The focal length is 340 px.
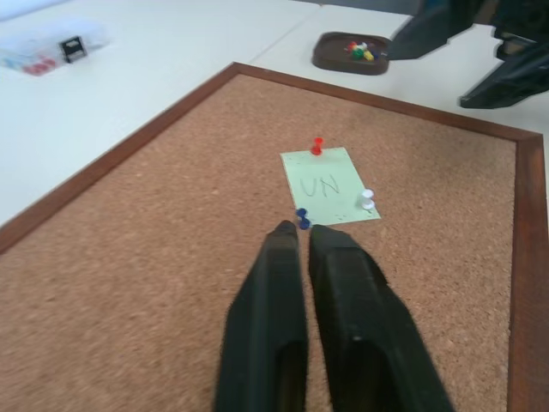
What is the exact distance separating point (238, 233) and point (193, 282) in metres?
0.040

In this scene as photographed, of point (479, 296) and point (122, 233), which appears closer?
point (479, 296)

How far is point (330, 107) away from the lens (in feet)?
0.997

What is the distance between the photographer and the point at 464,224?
0.206 metres

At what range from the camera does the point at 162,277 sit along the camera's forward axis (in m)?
0.179

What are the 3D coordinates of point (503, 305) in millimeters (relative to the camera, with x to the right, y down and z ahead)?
(115, 50, 169)

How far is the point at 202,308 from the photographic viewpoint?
0.549 feet

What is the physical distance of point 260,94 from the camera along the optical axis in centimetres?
32.0

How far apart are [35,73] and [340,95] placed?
336 millimetres

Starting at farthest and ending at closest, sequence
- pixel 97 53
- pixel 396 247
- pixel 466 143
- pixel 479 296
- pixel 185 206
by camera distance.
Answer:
pixel 97 53 → pixel 466 143 → pixel 185 206 → pixel 396 247 → pixel 479 296

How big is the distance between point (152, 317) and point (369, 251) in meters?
0.120

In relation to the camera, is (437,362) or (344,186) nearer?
(437,362)

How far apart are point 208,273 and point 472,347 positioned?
0.133m

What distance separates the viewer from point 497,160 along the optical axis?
0.251m

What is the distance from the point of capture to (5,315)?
0.540ft

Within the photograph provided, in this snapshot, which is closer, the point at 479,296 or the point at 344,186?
the point at 479,296

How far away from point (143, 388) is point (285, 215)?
11.7 cm

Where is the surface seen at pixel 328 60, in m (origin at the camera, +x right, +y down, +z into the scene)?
(0.058, -0.160, 0.367)

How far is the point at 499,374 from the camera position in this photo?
146 mm

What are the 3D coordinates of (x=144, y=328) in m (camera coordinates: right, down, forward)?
(-0.062, 0.058, 0.160)

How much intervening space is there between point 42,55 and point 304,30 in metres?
0.337

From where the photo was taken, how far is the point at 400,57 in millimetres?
233

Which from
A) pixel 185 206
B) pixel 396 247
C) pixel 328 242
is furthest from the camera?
pixel 185 206
